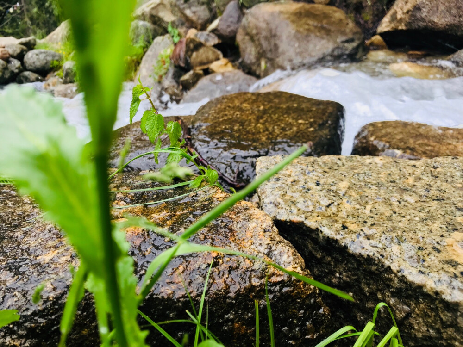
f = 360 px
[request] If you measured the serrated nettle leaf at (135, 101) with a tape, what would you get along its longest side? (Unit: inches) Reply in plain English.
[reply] The actual length of the serrated nettle leaf at (135, 101) is close to 2.8 inches.
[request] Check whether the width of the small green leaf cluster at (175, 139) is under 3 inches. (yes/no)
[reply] No.
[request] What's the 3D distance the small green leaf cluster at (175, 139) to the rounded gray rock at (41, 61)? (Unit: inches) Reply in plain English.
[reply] The actual distance between the small green leaf cluster at (175, 139) and the rounded gray rock at (41, 61) is close to 135.2 inches.
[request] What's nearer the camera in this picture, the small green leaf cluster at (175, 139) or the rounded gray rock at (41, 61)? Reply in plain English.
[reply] Between the small green leaf cluster at (175, 139) and the rounded gray rock at (41, 61), the one more in the foreground is the small green leaf cluster.
